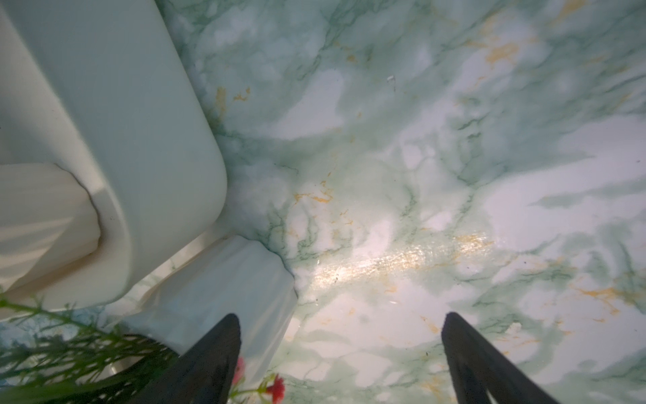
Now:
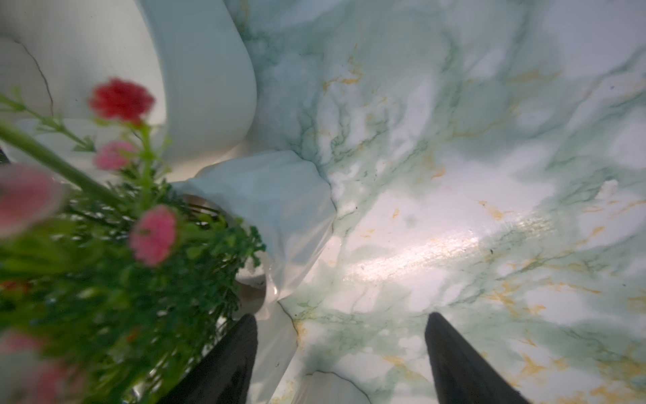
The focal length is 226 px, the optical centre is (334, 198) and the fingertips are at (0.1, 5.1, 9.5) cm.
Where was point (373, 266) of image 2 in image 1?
[327, 346]
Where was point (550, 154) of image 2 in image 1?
[477, 296]
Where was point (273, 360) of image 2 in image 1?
out of view
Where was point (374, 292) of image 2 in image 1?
[326, 367]
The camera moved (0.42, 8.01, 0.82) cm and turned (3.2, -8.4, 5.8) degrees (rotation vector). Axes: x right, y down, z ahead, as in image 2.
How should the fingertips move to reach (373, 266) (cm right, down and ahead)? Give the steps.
Same point in image 1: (327, 346)
Lens distortion: small
Without the rotation = (327, 346) rotated by (-3.2, 8.4, -5.8) degrees = (377, 365)
Shift in y = 365 - 266 = 99 px
Pixels from centre = 365 - 198 = 167 px
Depth = (focal length × move down - pixels from centre × move ahead) / shift = (226 × 8.01 - 167 × 0.82) / 99 = (1810.26 - 136.94) / 99 = 1673.32 / 99 = 16.9 cm
Right of the camera ≈ 2.9 cm
Down from the camera ≈ 4.7 cm
Offset = (right, down, depth) - fingertips = (2.9, 4.7, 16.9) - (0.1, 5.1, 9.5) = (2.8, -0.4, 7.4) cm
If I closed now, would that point be between the fingertips? no
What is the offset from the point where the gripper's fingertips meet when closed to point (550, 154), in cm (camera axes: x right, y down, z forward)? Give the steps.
Same point in image 1: (477, 296)
Lens distortion: small
Without the rotation = (477, 296) rotated by (-3.2, 8.4, -5.8) degrees = (545, 305)
Shift in y = 305 - 154 = 151 px
Pixels from centre = 305 - 198 = 107 px
Depth = (focal length × move down - pixels from centre × move ahead) / shift = (226 × 8.01 - 107 × 0.82) / 151 = (1810.26 - 87.74) / 151 = 1722.52 / 151 = 11.4 cm
Right of the camera ≈ 10.9 cm
Down from the camera ≈ -2.0 cm
Offset = (right, down, depth) - fingertips = (10.9, -2.0, 11.4) - (0.1, 5.1, 9.5) = (10.8, -7.1, 1.9) cm
If I closed now, would that point be between the fingertips? no
